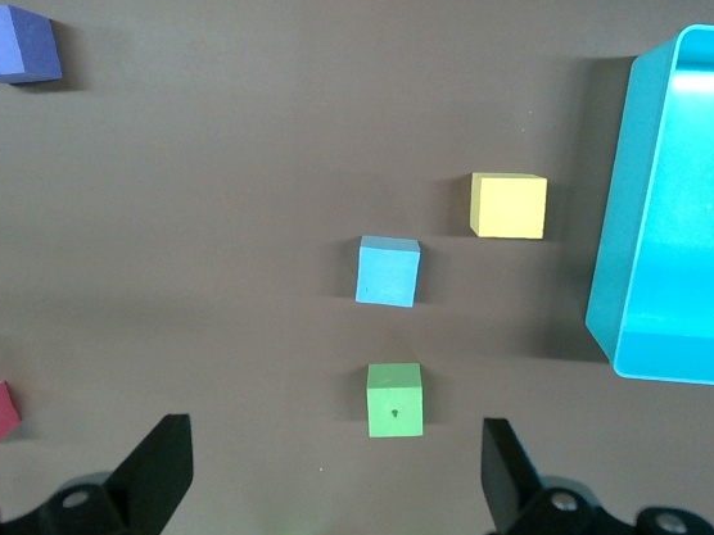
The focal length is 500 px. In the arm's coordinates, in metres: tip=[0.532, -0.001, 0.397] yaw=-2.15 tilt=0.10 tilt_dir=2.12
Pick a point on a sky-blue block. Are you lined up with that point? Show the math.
Sky-blue block: pixel (389, 259)
Going straight down, the gripper lands at: (375, 229)
Offset right in the image ≈ 0.016 m
Offset up in the image ≈ -0.022 m
Image right, in the arm's axes = (cos(yaw), sin(yaw)) = (cos(-2.15), sin(-2.15)) = (-0.547, -0.837)
Image up, in the arm's axes = (-sin(yaw), cos(yaw)) = (0.837, -0.547)
Move = offset right · image right + offset up · image up = 0.016 · (-0.547, -0.837) + (-0.022) · (0.837, -0.547) = (-0.027, -0.001) m
Target = tip + move = (0.532, -0.001) + (-0.027, -0.001) = (0.505, -0.002) m
Length of the move = √((-0.027)² + (-0.001)²) = 0.027 m
Lined up (within 0.02 m)? 0.027 ≥ 0.02, so no
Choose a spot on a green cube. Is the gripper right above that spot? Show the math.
Green cube: pixel (394, 384)
Going straight down, the gripper lands at: (375, 229)
Offset right in the image ≈ 0.020 m
Offset up in the image ≈ -0.165 m
Image right, in the arm's axes = (cos(yaw), sin(yaw)) = (cos(-2.15), sin(-2.15)) = (-0.547, -0.837)
Image up, in the arm's axes = (-sin(yaw), cos(yaw)) = (0.837, -0.547)
Move = offset right · image right + offset up · image up = 0.020 · (-0.547, -0.837) + (-0.165) · (0.837, -0.547) = (-0.149, 0.074) m
Target = tip + move = (0.532, -0.001) + (-0.149, 0.074) = (0.383, 0.073) m
Length of the move = √((-0.149)² + 0.074²) = 0.166 m
Lined up (within 0.02 m)? 0.166 ≥ 0.02, so no
